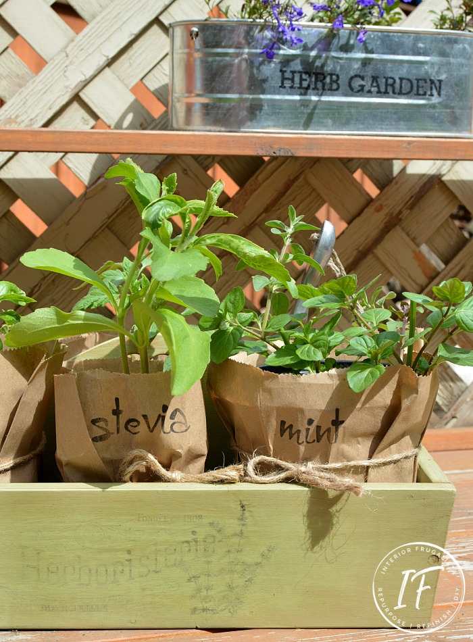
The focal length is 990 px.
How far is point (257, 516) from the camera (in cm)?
74.1
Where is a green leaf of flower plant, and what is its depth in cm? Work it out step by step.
Pixel: (246, 253)
Edges: (204, 234), (290, 274)
Size in the image = sqrt((290 - 204)**2 + (274 - 234)**2) = 95 px
Real size ~ 7.0 cm
Depth = focal length * real size / size in the image = 990 * 7.0 / 95 = 72.9 cm
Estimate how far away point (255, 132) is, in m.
1.062
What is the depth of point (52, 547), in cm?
73.9
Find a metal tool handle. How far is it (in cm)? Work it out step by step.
Pixel: (319, 257)
Edges: (297, 313), (331, 224)
Size in the image = sqrt((331 - 297)**2 + (313 - 224)**2) = 95 px
Real size ~ 8.1 cm
Depth = focal length * real size / size in the image = 990 * 8.1 / 95 = 84.4 cm
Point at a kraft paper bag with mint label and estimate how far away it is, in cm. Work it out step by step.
Pixel: (323, 416)
Edges: (211, 398), (424, 428)
Size in the image = sqrt((424 - 211)**2 + (428 - 398)**2) = 215 px
Real size ~ 16.4 cm
Depth = focal length * real size / size in the image = 990 * 16.4 / 215 = 75.5 cm
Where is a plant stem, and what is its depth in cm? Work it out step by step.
Pixel: (123, 301)
Edges: (123, 371), (142, 238)
Size in the image = sqrt((142 - 123)**2 + (371 - 238)**2) = 134 px
Real size ~ 10.0 cm
Depth = focal length * real size / size in the image = 990 * 10.0 / 134 = 73.9 cm
